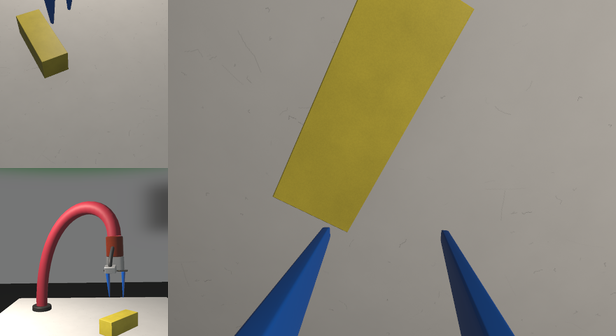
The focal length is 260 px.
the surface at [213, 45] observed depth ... 19.3 cm
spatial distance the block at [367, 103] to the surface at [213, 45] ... 13.5 cm
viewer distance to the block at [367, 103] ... 15.2 cm
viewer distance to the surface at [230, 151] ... 22.0 cm
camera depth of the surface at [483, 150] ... 21.2 cm
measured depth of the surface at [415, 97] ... 15.0 cm
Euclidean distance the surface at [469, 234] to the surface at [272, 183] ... 18.1 cm
